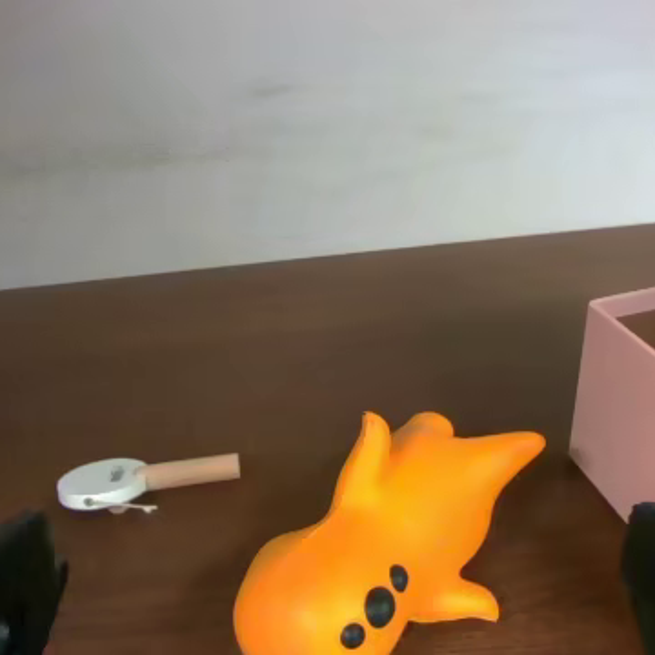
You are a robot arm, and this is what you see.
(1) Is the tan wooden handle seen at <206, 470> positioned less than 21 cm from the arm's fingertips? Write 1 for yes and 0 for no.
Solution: 0
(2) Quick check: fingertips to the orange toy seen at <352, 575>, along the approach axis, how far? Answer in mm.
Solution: 82 mm forward.
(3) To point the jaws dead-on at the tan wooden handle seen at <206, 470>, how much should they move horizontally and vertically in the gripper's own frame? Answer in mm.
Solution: 81 mm left; 151 mm down.
